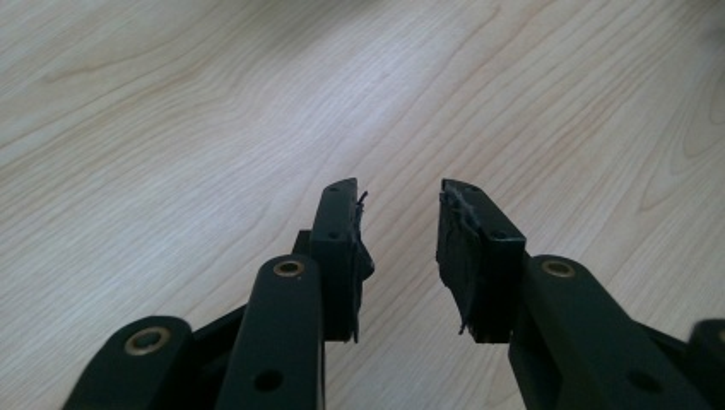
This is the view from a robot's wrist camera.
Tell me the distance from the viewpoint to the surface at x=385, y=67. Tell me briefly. 17.5 cm, roughly.
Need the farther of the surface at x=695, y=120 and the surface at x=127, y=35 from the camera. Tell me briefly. Looks like the surface at x=695, y=120.
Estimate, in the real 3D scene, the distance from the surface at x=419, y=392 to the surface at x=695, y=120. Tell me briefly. Close to 21.5 cm.
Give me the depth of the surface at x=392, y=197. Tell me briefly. Roughly 16.6 cm from the viewpoint.
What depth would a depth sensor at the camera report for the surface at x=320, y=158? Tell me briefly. About 16.2 cm from the camera.
